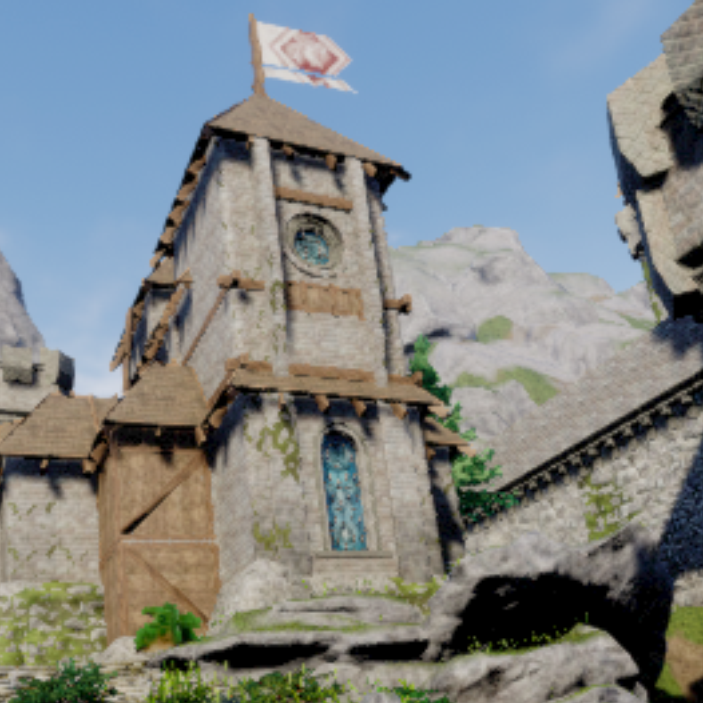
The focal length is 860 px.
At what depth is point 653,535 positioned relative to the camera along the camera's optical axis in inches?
841

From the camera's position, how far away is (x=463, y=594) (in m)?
20.6

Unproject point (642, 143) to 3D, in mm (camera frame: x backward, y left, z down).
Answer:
(-15508, -4875, -3303)

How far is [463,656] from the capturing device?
19.0m

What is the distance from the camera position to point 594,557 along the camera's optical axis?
2098cm

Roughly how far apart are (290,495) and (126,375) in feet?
46.6

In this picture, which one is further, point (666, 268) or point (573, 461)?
point (573, 461)

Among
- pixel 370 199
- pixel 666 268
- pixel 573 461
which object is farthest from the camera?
pixel 573 461

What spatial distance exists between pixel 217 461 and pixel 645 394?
1641 centimetres

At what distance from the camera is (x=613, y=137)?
16.2 m

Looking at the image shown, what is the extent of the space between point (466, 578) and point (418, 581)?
4072mm

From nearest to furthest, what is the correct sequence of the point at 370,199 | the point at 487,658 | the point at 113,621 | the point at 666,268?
the point at 666,268 → the point at 487,658 → the point at 113,621 → the point at 370,199

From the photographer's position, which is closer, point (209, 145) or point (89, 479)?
point (89, 479)

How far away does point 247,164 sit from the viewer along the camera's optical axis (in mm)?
29605

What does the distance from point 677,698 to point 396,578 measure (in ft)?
29.0

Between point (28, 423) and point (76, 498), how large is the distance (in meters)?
3.15

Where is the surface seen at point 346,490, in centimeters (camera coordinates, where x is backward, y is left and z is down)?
(-2547, 15, 429)

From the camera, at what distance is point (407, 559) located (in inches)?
968

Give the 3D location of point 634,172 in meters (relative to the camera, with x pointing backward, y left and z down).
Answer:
(-15.45, -4.76, -2.83)

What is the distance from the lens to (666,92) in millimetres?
15746

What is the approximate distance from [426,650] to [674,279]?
11.2 meters

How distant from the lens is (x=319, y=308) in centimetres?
2782

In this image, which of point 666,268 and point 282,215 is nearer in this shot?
point 666,268
